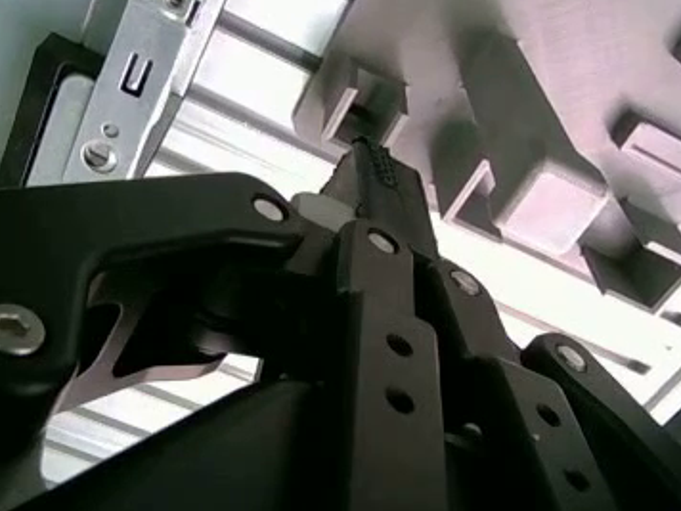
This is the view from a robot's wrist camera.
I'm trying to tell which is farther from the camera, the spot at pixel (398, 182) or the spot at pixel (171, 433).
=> The spot at pixel (398, 182).
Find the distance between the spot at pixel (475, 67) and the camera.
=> About 35.1cm.
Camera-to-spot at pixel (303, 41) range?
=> About 35.6cm.
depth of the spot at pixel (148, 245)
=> About 9.5cm.
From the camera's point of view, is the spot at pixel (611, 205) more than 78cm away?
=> No.
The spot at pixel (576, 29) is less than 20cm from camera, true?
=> No.
